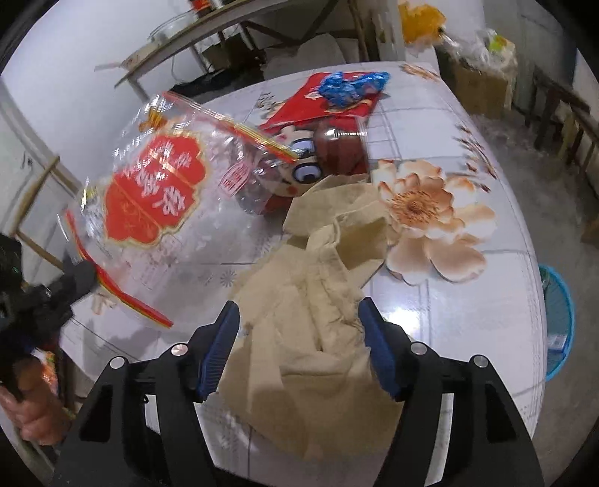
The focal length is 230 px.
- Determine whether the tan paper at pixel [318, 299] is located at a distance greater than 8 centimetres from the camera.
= Yes
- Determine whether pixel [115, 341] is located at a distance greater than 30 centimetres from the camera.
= No
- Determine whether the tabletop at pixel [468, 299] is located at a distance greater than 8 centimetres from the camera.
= Yes
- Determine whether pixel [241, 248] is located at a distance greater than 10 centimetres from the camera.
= Yes
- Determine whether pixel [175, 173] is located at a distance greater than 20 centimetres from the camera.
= No
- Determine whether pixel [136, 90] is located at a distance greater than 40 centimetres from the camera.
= Yes
